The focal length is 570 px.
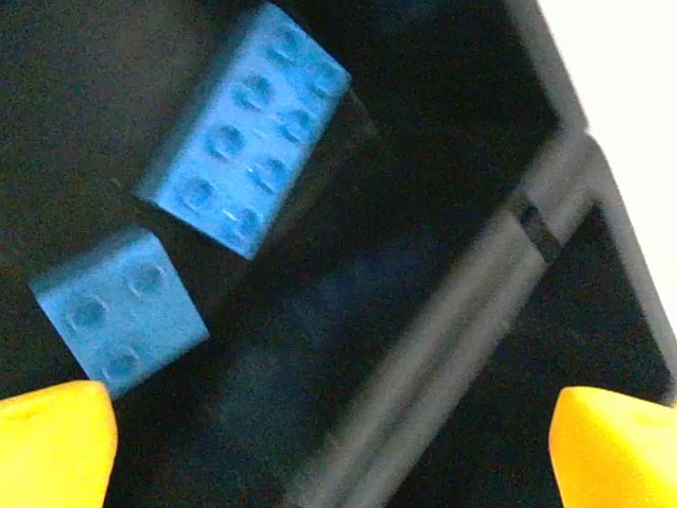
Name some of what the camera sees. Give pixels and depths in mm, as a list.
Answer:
- blue legos (246, 133): 154 mm

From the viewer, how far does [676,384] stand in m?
0.207

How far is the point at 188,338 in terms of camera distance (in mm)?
154

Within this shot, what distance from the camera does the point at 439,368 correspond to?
0.427ft

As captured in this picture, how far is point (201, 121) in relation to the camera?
5.82 inches

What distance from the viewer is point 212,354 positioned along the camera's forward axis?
163 mm

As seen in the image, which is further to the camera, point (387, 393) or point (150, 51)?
point (150, 51)

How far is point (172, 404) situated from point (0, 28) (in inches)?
4.16

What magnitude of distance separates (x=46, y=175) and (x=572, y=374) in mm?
205

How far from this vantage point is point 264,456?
0.415 ft

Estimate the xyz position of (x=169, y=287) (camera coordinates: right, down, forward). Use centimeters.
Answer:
(-4.5, 0.9, 14.8)

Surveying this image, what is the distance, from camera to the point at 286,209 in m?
0.187

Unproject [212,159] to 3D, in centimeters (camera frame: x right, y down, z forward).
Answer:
(-3.4, -2.5, 15.0)

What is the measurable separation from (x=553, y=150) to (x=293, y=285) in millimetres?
79

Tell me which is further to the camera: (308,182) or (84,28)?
(308,182)

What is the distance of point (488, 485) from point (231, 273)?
0.430ft

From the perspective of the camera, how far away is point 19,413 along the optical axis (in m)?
0.080

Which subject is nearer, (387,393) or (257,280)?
(387,393)
